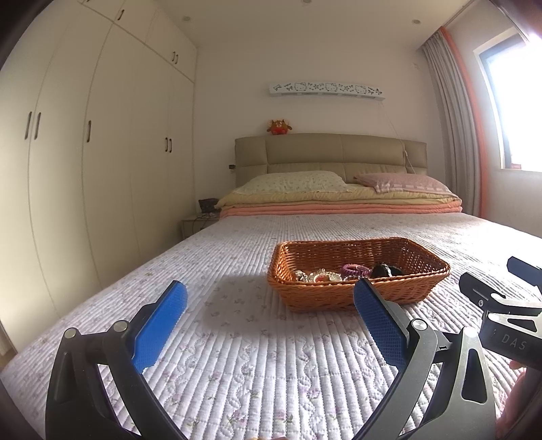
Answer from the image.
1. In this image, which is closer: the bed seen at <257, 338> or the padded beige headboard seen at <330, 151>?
the bed
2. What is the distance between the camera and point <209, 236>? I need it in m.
around 0.75 meters
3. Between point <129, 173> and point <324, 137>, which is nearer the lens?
point <129, 173>
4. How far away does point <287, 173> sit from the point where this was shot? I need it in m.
around 1.41 meters
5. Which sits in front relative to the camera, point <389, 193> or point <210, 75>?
point <389, 193>
